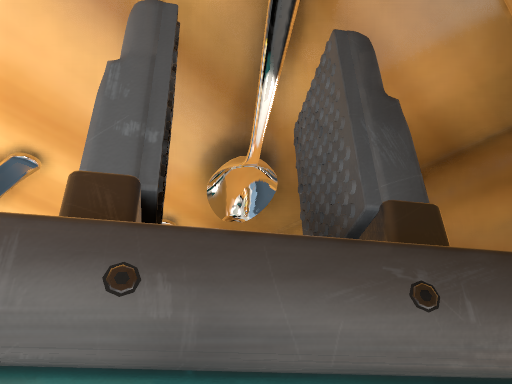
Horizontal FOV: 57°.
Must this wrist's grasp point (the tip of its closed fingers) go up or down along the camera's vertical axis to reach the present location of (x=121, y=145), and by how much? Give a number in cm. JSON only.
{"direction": "down", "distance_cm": 2.3}

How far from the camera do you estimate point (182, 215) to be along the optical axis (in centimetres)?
22.8

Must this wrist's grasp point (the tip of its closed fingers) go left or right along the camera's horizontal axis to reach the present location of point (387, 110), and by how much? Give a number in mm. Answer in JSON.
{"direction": "right", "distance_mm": 31}

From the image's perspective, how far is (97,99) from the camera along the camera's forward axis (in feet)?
0.288

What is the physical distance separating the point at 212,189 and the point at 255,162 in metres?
0.032

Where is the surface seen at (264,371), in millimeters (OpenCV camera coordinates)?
(1, 23, 62)

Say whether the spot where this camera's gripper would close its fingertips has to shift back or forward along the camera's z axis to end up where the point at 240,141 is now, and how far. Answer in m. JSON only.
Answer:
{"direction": "forward", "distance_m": 0.056}

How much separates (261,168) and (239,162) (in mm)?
17

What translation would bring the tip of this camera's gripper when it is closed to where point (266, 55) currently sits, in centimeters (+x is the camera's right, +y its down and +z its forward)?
(0.6, -0.9, 1.3)

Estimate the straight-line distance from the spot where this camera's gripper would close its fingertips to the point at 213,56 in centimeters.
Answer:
2.7

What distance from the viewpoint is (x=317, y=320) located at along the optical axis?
0.212 ft

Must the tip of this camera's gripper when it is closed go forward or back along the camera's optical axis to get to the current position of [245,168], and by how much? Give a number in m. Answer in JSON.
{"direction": "forward", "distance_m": 0.066}

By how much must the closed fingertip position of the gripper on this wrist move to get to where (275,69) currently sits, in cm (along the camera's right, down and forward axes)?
(0.9, -0.6, 1.6)

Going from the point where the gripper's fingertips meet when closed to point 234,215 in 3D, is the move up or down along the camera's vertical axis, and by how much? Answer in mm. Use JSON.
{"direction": "down", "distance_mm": 42}

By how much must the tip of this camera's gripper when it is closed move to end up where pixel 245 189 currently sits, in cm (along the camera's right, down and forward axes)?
(-0.1, 3.0, 7.9)

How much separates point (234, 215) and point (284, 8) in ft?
0.343

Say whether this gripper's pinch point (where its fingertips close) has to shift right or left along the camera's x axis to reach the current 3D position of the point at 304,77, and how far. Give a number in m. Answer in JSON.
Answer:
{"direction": "right", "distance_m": 0.019}

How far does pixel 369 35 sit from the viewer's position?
144 millimetres

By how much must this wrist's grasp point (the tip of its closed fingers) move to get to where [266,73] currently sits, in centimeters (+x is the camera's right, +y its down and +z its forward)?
(0.6, -0.5, 1.7)

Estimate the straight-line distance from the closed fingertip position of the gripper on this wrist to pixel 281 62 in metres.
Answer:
0.020
